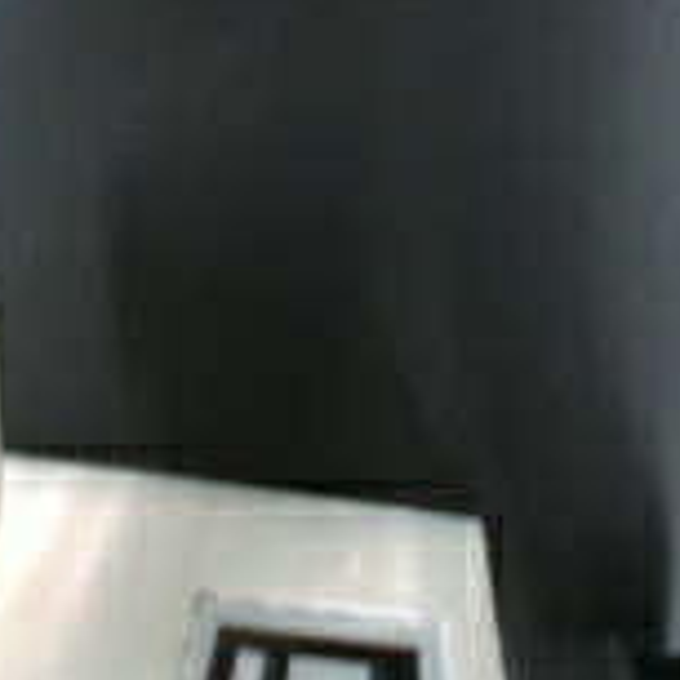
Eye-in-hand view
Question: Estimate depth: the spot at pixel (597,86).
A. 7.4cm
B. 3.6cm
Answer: A.

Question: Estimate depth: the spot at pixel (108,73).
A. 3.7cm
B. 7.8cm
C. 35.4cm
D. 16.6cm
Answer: B.

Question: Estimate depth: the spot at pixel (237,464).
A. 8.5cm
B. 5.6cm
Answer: A.

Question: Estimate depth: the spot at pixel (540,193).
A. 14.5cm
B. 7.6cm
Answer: B.

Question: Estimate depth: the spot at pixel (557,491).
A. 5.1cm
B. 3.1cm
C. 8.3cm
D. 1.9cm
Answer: C.

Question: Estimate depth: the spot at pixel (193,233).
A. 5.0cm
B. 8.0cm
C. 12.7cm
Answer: B.

